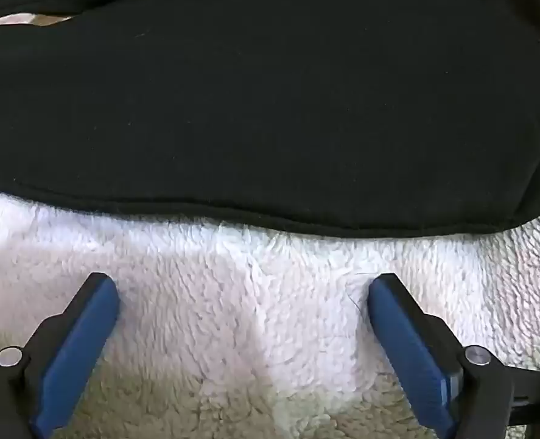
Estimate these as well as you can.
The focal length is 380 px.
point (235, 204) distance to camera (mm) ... 118
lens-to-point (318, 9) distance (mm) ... 189
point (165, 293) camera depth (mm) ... 111
